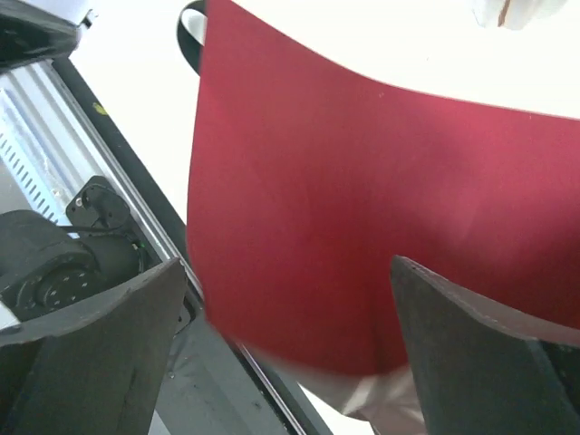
1. Please verify whether the lens is less than 170 millimetres from the surface at (298, 196). Answer yes or no.
No.
2. Say whether the surface at (89, 299) sits closer to the lens than the surface at (470, 52) does. Answer yes or no.
Yes.
3. How far into the scene is the surface at (504, 130), counting from the camera? No need to be exact. Spell it out.
Two hundred sixty-eight millimetres.
